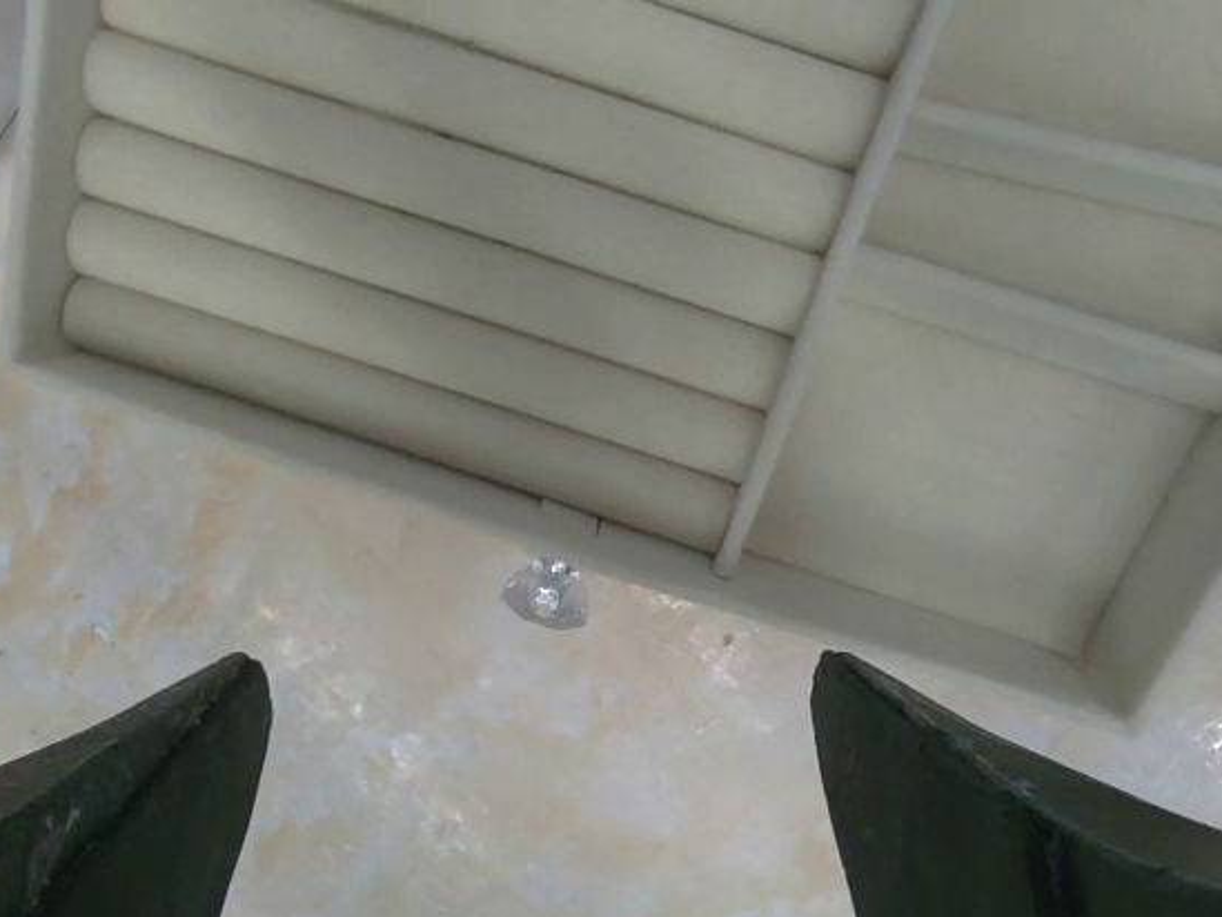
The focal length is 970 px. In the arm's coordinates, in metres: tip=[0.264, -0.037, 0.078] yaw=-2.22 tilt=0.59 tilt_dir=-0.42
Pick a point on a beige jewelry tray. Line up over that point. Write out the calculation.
Beige jewelry tray: pixel (1156, 602)
Spot straight below the gripper: (588, 548)
Offset right in the picture ≈ 0.111 m
Offset up in the picture ≈ 0.000 m
Picture right, in the arm's axes = (cos(yaw), sin(yaw)) = (cos(-2.22), sin(-2.22)) = (-0.605, -0.797)
Picture up, in the arm's axes = (-sin(yaw), cos(yaw)) = (0.797, -0.605)
Move = offset right · picture right + offset up · picture up = 0.111 · (-0.605, -0.797) + 0.000 · (0.797, -0.605) = (-0.067, -0.088) m
Target = tip + move = (0.264, -0.037) + (-0.067, -0.088) = (0.197, -0.125) m
Length of the move = √((-0.067)² + (-0.088)²) = 0.111 m
Lined up before the move (within 0.02 m)? 0.111 ≥ 0.02, so no
